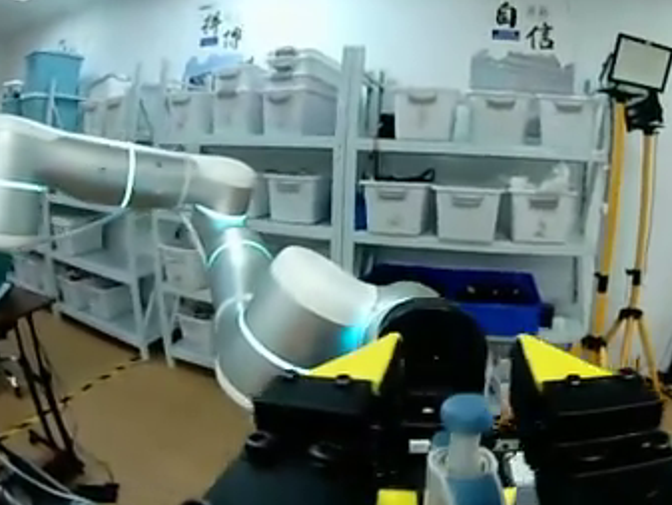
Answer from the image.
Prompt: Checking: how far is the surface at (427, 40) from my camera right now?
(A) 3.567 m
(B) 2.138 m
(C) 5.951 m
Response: B

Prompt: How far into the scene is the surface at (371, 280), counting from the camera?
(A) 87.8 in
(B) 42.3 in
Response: A

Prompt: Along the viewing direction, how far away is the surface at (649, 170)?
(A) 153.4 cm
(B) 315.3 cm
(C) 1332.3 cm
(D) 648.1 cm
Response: A

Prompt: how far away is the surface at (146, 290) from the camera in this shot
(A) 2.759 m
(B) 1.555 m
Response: A

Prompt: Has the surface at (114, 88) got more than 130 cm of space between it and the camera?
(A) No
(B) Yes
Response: B

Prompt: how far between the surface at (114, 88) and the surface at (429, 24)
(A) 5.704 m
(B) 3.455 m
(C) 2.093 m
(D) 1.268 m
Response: C

